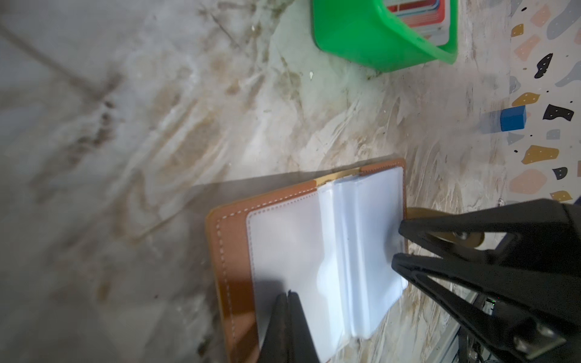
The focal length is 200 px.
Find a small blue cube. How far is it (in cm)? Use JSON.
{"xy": [513, 116], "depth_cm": 38.4}
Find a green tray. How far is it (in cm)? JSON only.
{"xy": [358, 31], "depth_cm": 9.2}
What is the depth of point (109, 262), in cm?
6.6
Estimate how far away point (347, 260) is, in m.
0.13
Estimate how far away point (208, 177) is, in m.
0.08
